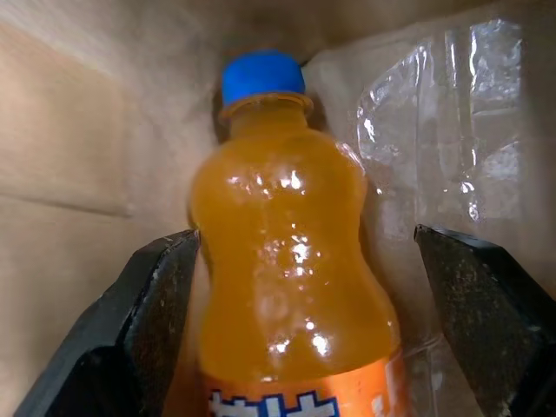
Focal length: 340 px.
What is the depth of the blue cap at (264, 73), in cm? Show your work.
Actual size ≈ 2.4 cm
Opposite edges: (222, 81), (299, 68)
Size in the image = sqrt((299 - 222)^2 + (81 - 68)^2) = 78 px
Distance from the camera = focal length * actual size / size in the image = 340 * 2.4 / 78 = 10.5 cm
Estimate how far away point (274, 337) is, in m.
0.081
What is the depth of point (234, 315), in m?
0.089
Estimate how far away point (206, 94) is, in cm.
12.2
